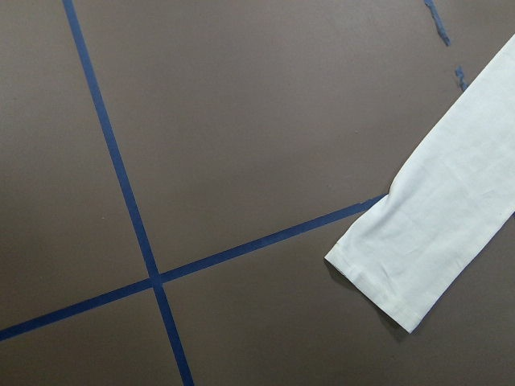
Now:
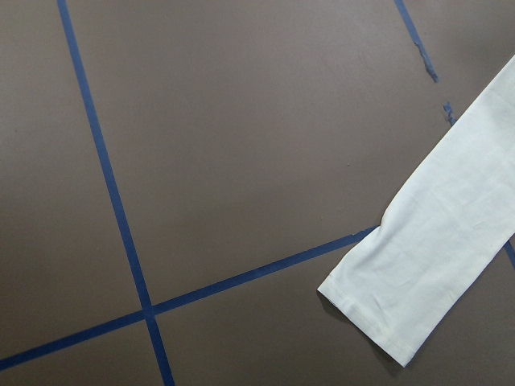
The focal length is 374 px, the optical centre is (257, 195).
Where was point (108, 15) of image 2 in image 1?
[218, 70]
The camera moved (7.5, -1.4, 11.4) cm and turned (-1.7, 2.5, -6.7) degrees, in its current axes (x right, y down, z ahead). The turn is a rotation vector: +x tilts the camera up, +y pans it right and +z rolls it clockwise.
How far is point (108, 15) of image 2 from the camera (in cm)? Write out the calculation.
Same point in image 1: (218, 70)
Lens distortion: small
With the camera's turn undone = (218, 70) rotated by (1.7, -2.5, 6.7) degrees = (217, 52)
Parallax in x = 217 − 108 = 109 px
Pixels from centre = 217 − 257 = -40 px
Depth = (focal length × move right − pixels from centre × move ahead) / parallax = (374 × 7.5 − (-40) × 11.4) / 109 = (2805 − (-456)) / 109 = 3261 / 109 = 29.9 cm
